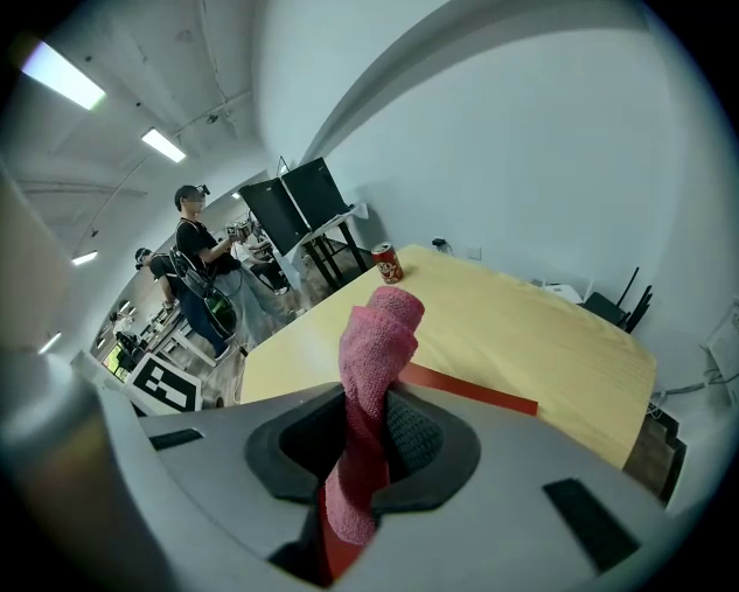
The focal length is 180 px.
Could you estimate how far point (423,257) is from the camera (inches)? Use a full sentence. The distance between the lens and point (423,257) is 17.5in.
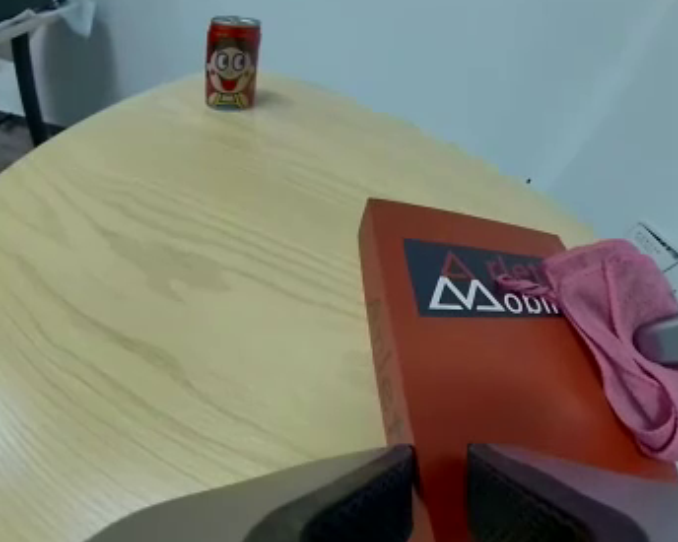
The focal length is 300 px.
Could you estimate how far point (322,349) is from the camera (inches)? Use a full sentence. The distance between the lens and point (322,349) is 6.0in.
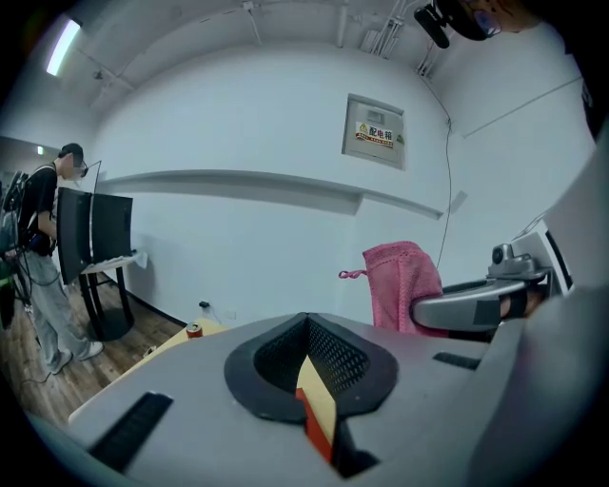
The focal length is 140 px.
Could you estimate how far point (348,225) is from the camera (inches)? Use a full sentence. The distance between the lens and point (348,225) is 39.6in.
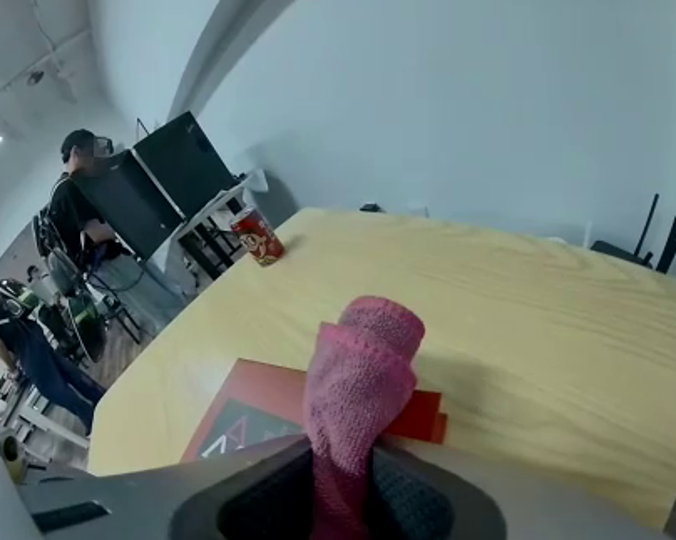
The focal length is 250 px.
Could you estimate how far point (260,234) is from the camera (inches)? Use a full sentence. The distance between the lens and point (260,234) is 14.8in.
